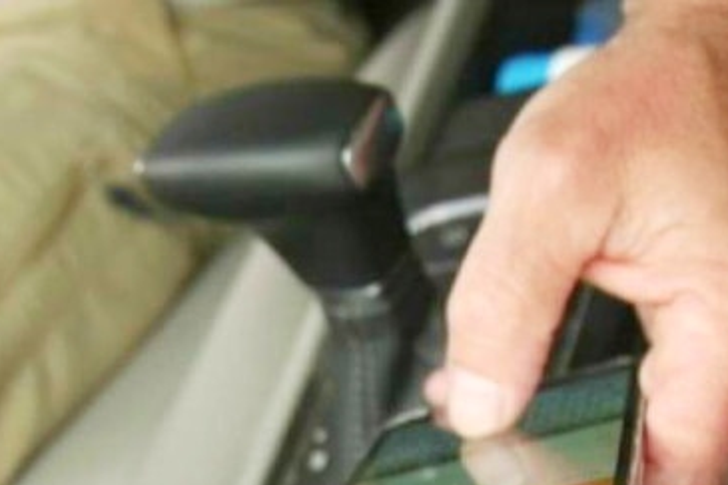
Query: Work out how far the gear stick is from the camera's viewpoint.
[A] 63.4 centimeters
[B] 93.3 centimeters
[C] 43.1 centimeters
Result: [B] 93.3 centimeters
